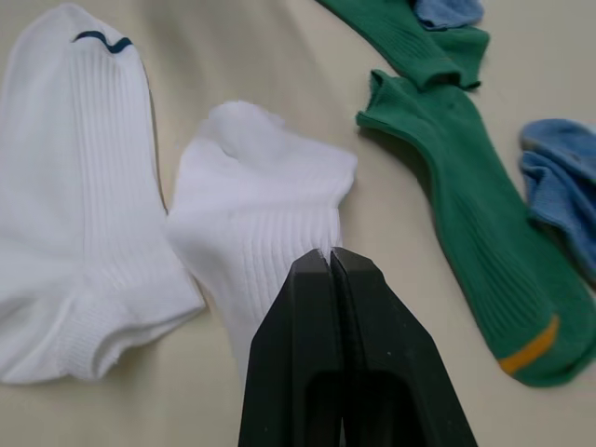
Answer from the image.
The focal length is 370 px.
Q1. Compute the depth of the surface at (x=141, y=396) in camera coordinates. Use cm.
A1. approx. 15.5 centimeters

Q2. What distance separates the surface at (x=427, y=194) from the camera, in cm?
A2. approx. 23.0 centimeters

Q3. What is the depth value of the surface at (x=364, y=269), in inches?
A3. approx. 3.1 inches

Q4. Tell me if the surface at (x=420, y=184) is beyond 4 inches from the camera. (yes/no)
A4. yes

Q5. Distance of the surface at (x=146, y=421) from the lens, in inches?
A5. approx. 6.0 inches

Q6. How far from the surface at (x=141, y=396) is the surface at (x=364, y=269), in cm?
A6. approx. 13.0 centimeters

